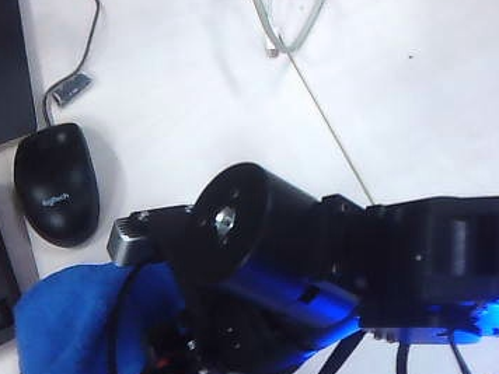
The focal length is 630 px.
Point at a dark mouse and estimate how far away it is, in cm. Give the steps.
Position in the image: (55, 181)
Edge pixels: (42, 131), (71, 245)
Span in pixels = √((71 − 42)² + (245 − 131)²) = 118 px
True span ≈ 10.3 cm
Depth = focal length × true span ÷ span in pixels = 630 × 10.3 ÷ 118 = 55.0 cm
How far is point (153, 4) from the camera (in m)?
0.633
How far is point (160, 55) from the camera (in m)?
0.604
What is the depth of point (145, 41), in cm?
61.2
